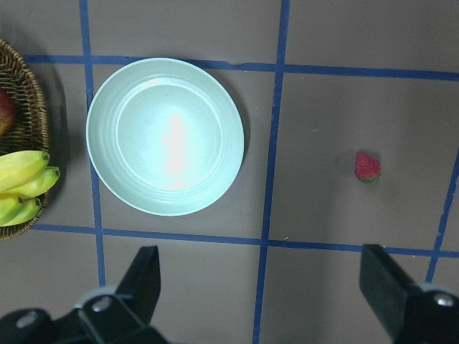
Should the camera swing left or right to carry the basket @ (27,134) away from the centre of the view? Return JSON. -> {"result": "right"}
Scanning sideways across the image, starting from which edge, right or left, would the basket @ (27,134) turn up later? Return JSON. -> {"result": "right"}
